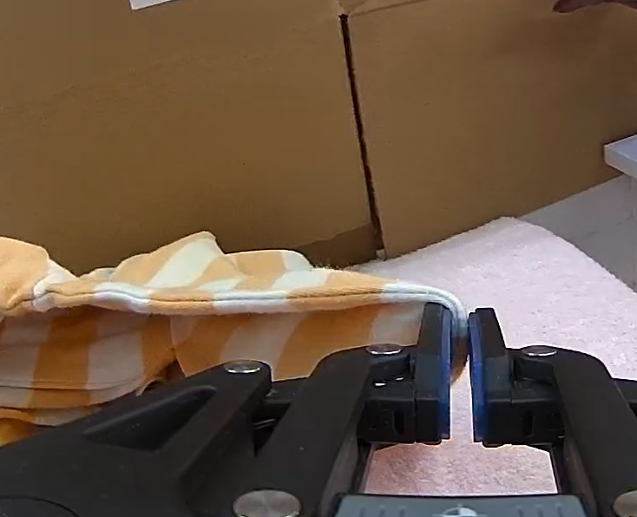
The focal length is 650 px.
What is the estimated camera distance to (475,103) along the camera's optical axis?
0.394 m

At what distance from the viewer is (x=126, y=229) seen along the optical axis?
37.9cm

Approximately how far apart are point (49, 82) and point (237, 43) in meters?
0.110

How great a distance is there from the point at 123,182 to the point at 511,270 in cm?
23.0

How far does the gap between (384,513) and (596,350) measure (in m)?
0.250

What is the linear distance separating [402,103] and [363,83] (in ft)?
0.095

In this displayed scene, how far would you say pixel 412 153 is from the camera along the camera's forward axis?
399mm

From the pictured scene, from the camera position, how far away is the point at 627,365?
26.3 cm

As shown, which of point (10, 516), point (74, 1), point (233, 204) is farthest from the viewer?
point (233, 204)

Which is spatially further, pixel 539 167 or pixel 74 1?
pixel 539 167

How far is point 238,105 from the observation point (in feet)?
1.172

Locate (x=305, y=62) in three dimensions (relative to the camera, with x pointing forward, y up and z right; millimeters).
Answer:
(354, 110, -9)

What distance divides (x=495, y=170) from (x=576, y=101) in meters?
0.080

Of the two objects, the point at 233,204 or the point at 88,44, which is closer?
the point at 88,44

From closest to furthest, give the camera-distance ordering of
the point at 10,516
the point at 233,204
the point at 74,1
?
the point at 10,516 < the point at 74,1 < the point at 233,204

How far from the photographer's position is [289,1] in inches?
13.16

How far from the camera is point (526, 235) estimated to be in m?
0.380

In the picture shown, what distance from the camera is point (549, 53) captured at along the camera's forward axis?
39.3 centimetres

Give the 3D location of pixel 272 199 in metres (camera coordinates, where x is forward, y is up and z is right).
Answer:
(0.392, 0.035, -0.029)

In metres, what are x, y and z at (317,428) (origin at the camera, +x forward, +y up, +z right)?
(0.079, -0.021, -0.001)

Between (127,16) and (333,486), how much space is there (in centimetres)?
31.1

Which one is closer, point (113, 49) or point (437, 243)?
point (113, 49)

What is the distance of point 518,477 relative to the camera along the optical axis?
229 millimetres
